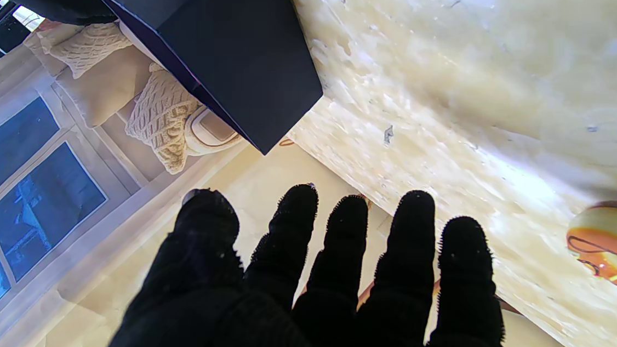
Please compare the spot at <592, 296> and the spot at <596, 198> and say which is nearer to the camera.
The spot at <596, 198>
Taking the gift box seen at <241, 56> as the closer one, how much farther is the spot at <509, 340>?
About 6.9 inches
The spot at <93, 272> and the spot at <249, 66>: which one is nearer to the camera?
The spot at <249, 66>
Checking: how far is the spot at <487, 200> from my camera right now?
About 8.2 inches
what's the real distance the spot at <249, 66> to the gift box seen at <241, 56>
About 0.3 inches
